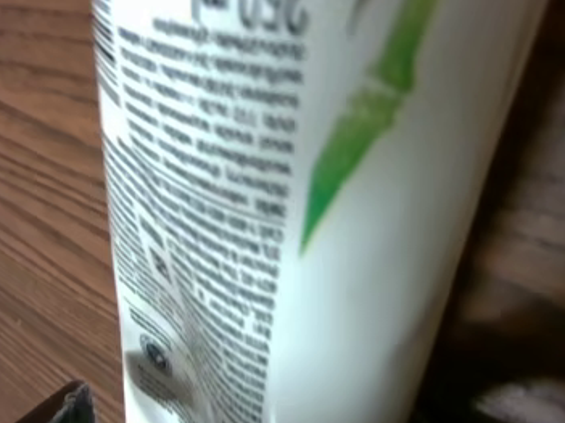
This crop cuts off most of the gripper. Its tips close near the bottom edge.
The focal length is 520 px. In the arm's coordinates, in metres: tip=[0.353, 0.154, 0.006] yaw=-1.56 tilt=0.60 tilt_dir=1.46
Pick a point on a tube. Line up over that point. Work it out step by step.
Tube: at (276, 174)
Where the gripper would land: (290, 358)
Error right in the image ≈ 0.017 m (as if seen from straight overhead; perspective puts the point's pixel left of the landing spot)
Error up in the image ≈ 0.052 m
Image right, in the arm's axes = (cos(yaw), sin(yaw)) = (cos(-1.56), sin(-1.56)) = (0.011, -1.000)
Image up, in the arm's axes = (-sin(yaw), cos(yaw)) = (1.000, 0.011)
Move = error right × image right + error up × image up = 0.017 × (0.011, -1.000) + 0.052 × (1.000, 0.011) = (0.052, -0.016) m
New position = tip + move = (0.353, 0.154) + (0.052, -0.016) = (0.405, 0.138) m
Length of the move = √(0.052² + (-0.016)²) = 0.054 m
Lined up before the move (within 0.02 m)? 0.054 ≥ 0.02, so no
